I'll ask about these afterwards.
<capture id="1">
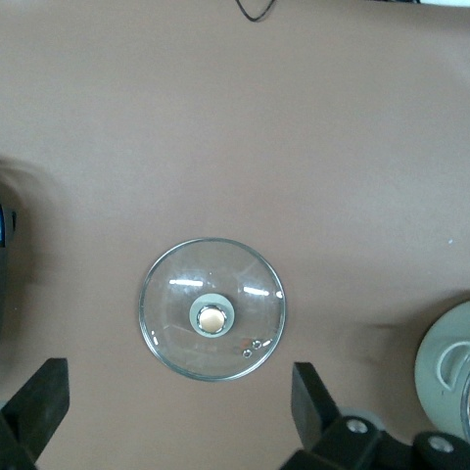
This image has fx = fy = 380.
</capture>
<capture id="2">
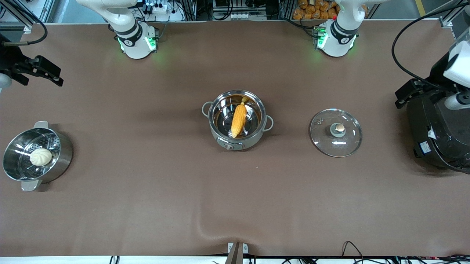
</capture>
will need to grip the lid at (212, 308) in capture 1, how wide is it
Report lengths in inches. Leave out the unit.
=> 9.4
